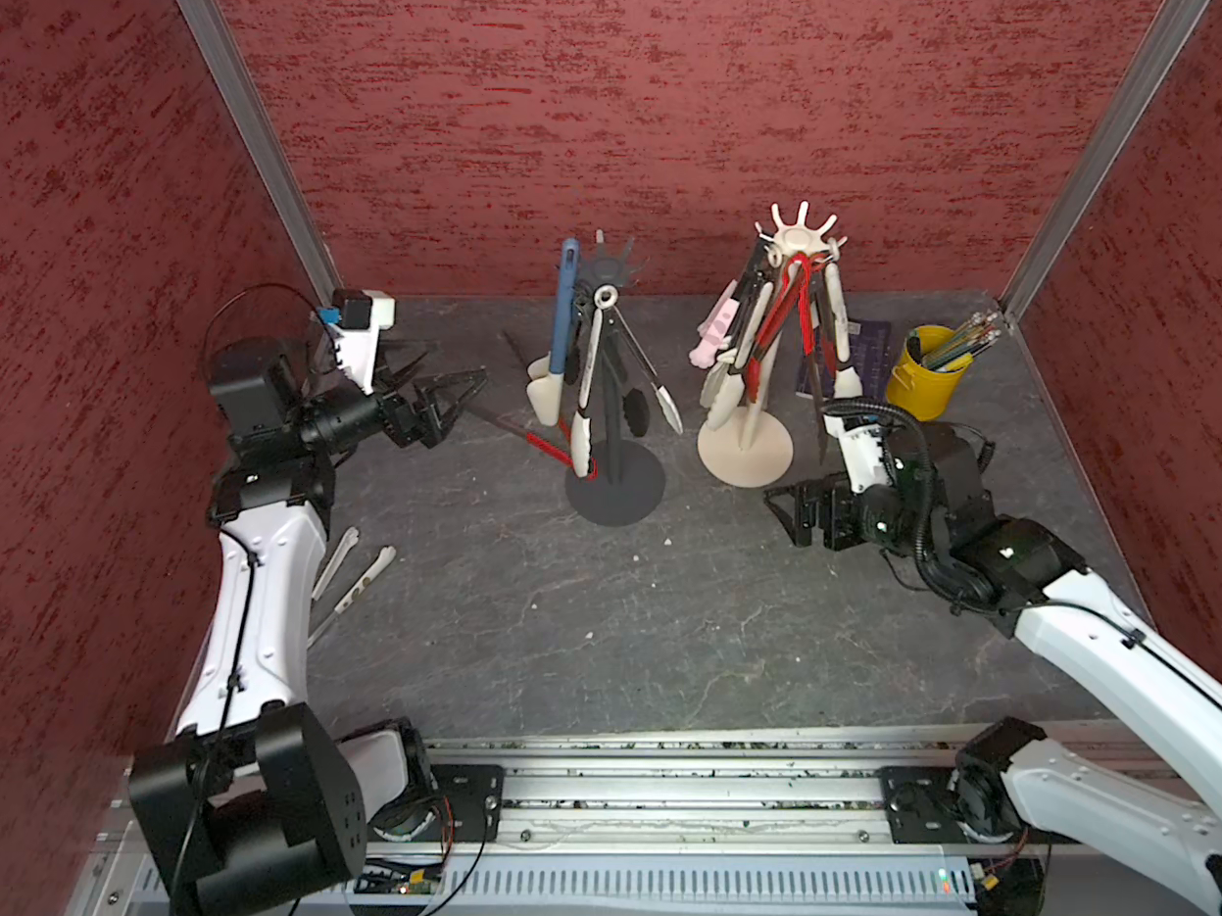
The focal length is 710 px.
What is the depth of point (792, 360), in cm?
115.6
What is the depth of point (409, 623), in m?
0.881
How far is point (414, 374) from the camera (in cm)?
76.5
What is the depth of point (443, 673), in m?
0.841
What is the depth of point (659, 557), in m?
0.939
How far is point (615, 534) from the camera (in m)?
0.959
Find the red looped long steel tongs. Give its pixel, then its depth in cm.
(812, 265), 72.2 cm
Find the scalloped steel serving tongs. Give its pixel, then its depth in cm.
(724, 382), 82.2 cm
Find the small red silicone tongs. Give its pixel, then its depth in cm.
(803, 263), 70.5 cm
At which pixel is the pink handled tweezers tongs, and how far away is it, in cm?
(713, 334), 80.0 cm
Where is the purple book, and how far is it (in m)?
(871, 346), 1.160 m
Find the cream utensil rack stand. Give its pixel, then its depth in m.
(745, 449), 1.038 m
